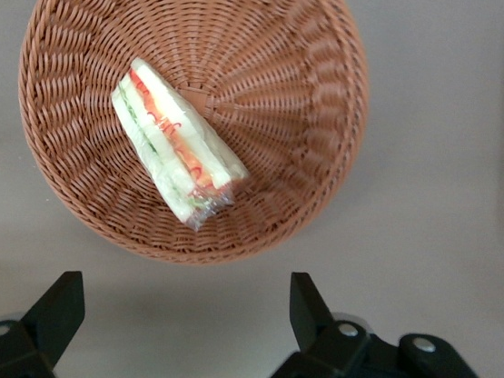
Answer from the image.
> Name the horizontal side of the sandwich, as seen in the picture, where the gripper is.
Right.
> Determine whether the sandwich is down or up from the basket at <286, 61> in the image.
Down.
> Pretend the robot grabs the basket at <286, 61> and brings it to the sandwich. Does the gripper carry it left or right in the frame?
Left.
